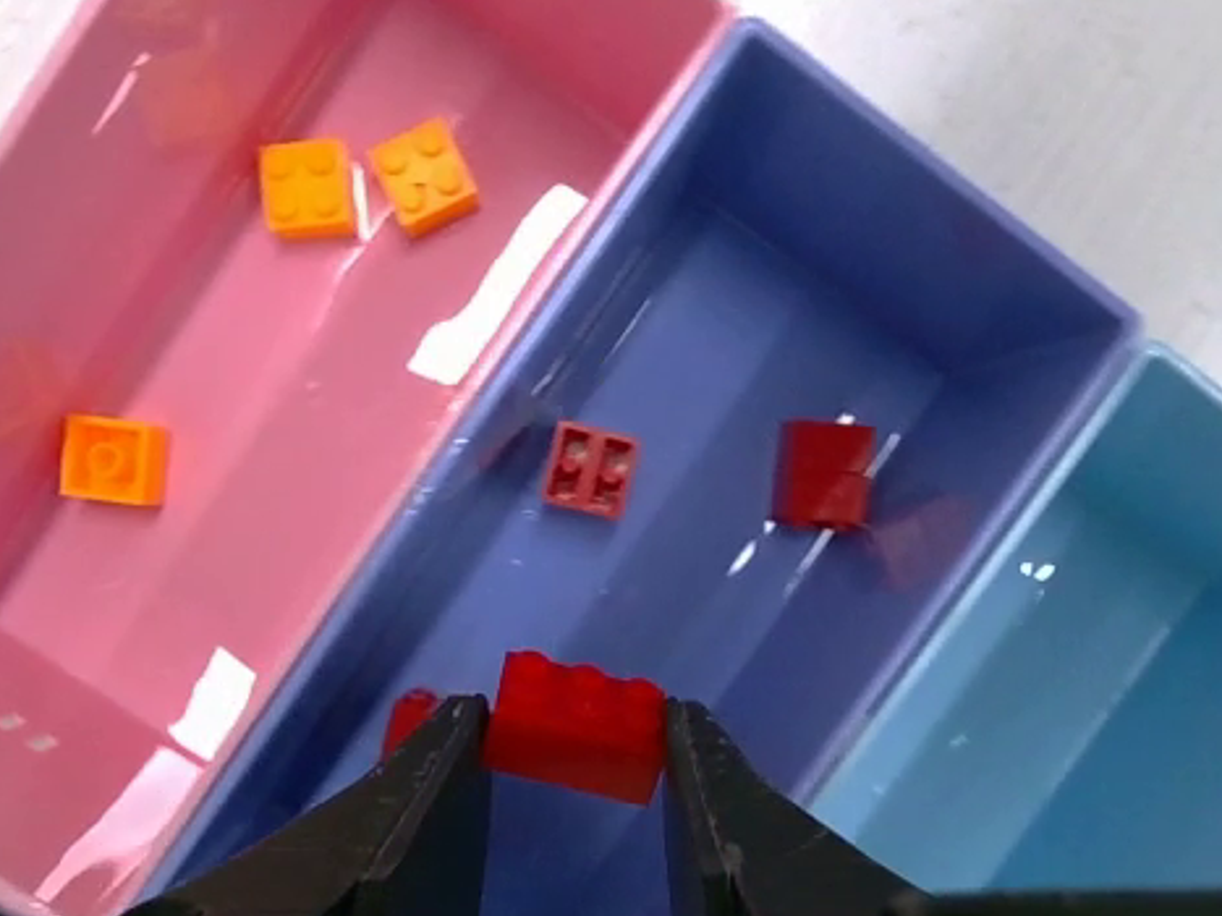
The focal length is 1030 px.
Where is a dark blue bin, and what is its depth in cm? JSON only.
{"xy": [794, 265], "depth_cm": 21.1}
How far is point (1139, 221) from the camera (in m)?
0.220
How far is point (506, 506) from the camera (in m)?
0.214
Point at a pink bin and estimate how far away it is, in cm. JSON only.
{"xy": [19, 673], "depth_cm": 20.1}
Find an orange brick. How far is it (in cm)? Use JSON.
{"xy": [422, 168], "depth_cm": 19.8}
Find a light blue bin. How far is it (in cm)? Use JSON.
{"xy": [1189, 658], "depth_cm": 21.4}
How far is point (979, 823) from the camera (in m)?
0.228
